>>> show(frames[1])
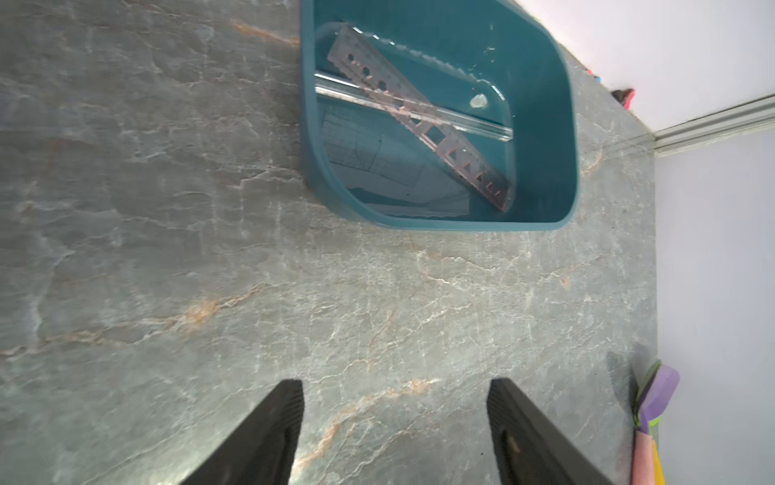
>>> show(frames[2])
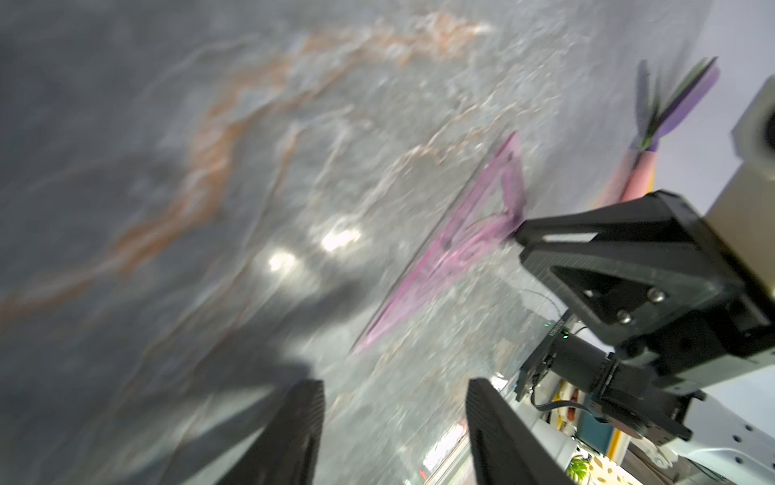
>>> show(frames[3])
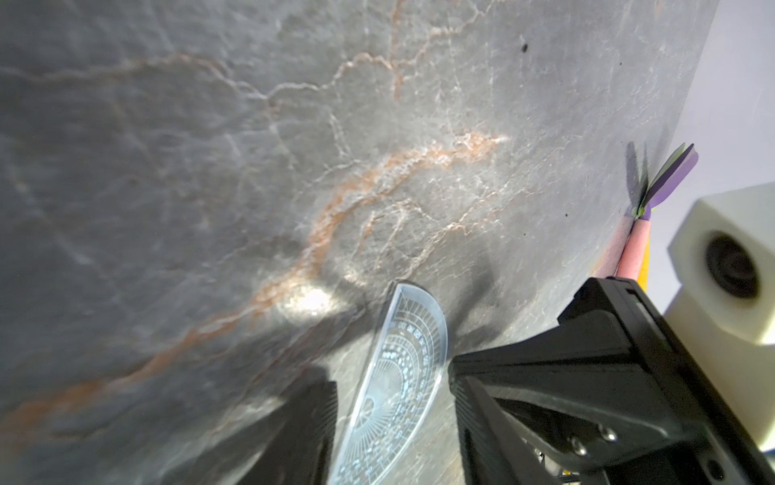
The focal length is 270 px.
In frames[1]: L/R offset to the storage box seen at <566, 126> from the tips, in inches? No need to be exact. 7 inches to the right
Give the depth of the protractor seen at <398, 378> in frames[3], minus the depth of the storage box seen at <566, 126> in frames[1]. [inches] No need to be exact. -5 inches
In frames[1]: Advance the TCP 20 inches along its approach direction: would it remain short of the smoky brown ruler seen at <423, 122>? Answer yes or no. no
